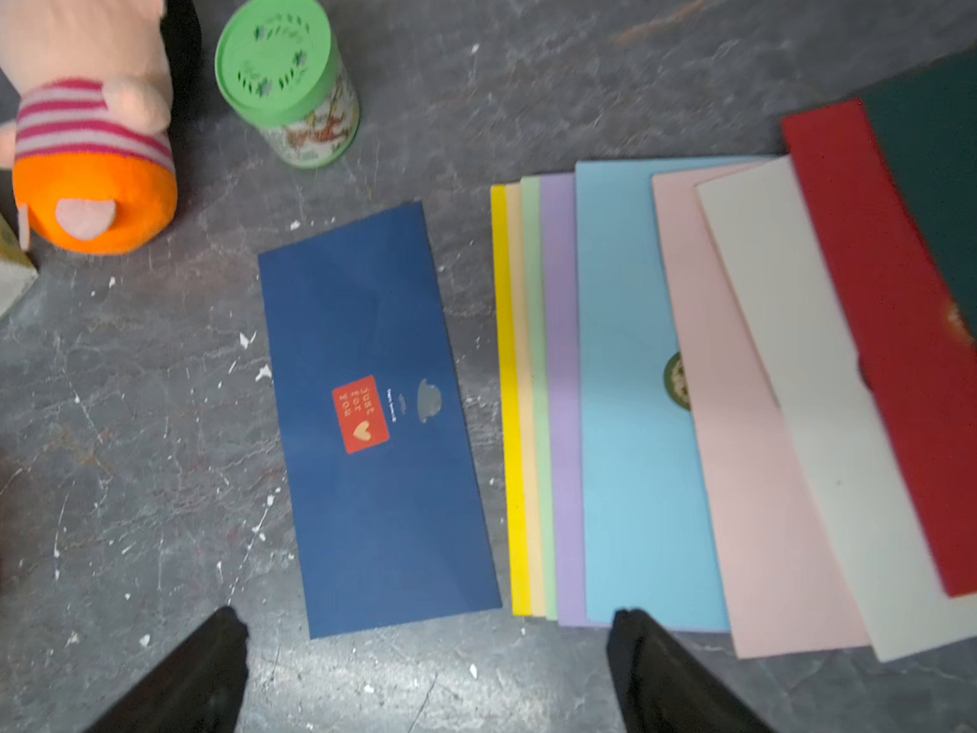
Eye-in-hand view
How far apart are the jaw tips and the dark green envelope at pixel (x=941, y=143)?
32.3 cm.
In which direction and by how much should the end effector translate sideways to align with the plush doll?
18.5 cm to the left.
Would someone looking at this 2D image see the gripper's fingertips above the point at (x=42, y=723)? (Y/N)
Y.
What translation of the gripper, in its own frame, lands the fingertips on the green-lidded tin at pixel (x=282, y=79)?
8.5 cm to the left, 12.0 cm up and 20.7 cm forward.
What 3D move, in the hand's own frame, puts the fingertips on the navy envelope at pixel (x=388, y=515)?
3.0 cm to the left, 8.4 cm down and 12.3 cm forward.
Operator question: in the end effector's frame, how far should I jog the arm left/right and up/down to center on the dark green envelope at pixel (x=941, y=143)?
25.0 cm to the right and 9.1 cm up.
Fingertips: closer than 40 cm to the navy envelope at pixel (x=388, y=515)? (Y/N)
Y.
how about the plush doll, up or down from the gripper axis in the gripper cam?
Up.
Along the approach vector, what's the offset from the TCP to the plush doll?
20.9 cm.
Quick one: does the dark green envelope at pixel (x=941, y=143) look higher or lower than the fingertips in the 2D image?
Higher.
